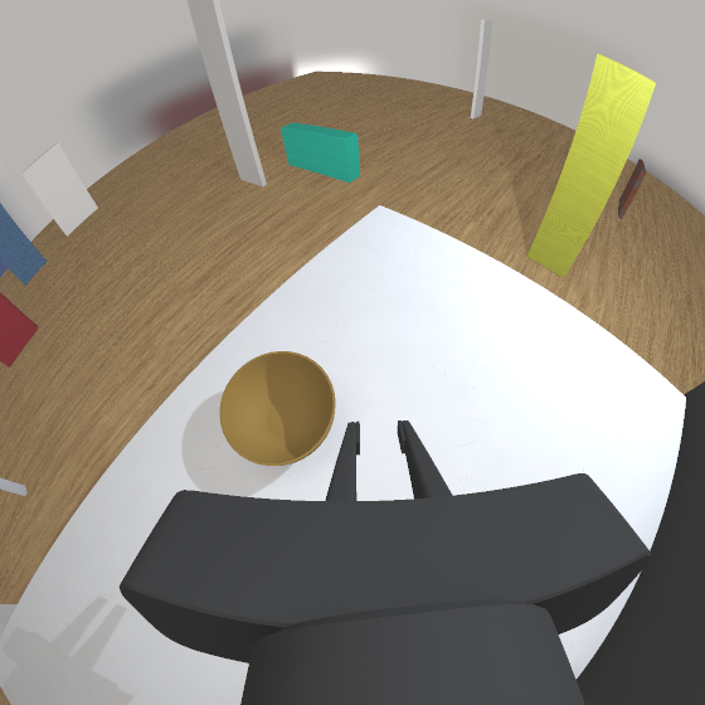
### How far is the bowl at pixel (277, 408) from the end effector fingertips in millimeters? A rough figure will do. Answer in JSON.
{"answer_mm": 277}

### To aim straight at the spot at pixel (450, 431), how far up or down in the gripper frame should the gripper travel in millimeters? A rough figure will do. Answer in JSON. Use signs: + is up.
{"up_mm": -129}

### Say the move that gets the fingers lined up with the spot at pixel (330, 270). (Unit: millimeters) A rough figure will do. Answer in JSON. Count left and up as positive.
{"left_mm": 56, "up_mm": 58}

